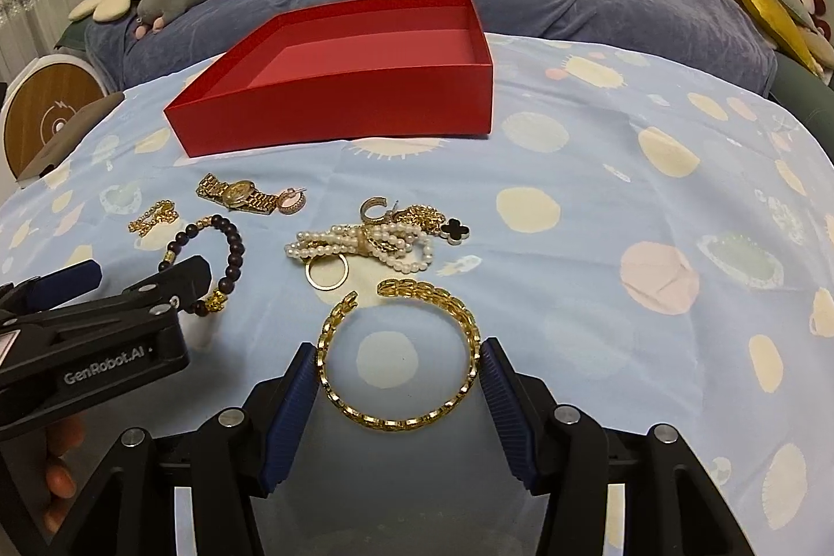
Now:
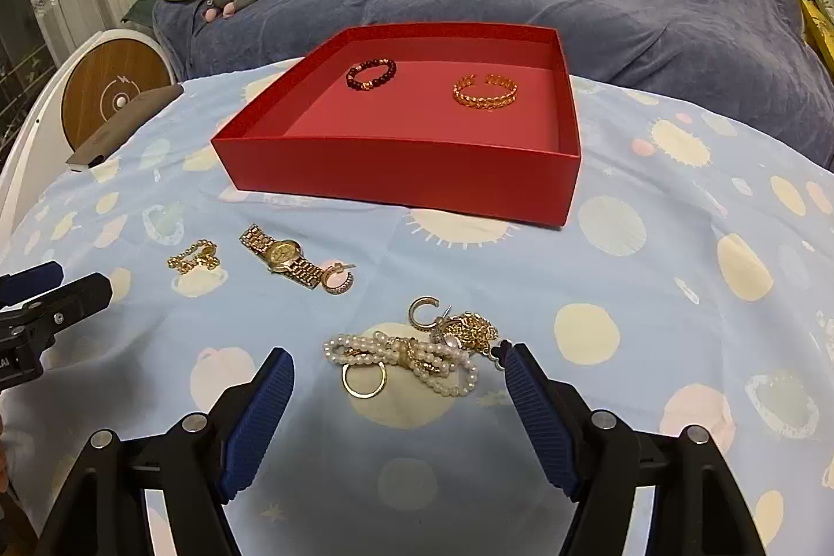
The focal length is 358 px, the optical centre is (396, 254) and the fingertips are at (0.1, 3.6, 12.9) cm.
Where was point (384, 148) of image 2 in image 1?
[321, 86]
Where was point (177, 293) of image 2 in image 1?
[139, 251]
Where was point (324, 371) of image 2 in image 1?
[289, 273]
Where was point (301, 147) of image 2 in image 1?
[248, 99]
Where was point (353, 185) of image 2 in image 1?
[296, 129]
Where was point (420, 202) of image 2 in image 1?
[358, 133]
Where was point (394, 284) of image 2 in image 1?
[343, 196]
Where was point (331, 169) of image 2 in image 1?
[276, 114]
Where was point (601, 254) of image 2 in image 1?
[529, 152]
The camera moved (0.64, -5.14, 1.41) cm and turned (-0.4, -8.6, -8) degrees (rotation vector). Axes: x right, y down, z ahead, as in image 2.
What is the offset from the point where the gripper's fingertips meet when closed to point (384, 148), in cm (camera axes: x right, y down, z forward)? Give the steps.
Match in image 1: (321, 86)
Lens distortion: too large to triangulate
Depth by eye ~ 18.6 cm
Right of the camera = (x - centre x) * depth / focal length = (384 - 396) * 18.6 / 358 = -0.6 cm
Down from the camera = (y - centre y) * depth / focal length = (148 - 254) * 18.6 / 358 = -5.5 cm
From the fingertips = (right, down, depth) - fingertips = (-0.6, -5.5, 18.6) - (0.1, 3.6, 12.9) = (-0.7, -9.1, 5.7) cm
Between the fingers? no
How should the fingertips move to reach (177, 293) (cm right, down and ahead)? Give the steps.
Match in image 1: (139, 251)
Lens distortion: too large to triangulate
Depth by eye ~ 20.0 cm
Right of the camera ~ -14.2 cm
Down from the camera ~ 2.6 cm
From the fingertips = (right, down, depth) - fingertips = (-14.2, 2.6, 20.0) - (0.1, 3.6, 12.9) = (-14.3, -1.0, 7.1) cm
Between the fingers? no
